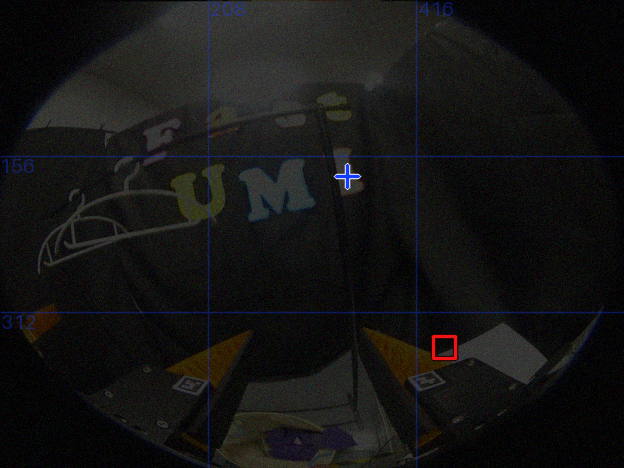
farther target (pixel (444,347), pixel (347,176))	Pixel (347,176).
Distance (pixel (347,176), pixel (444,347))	114.4 centimeters.
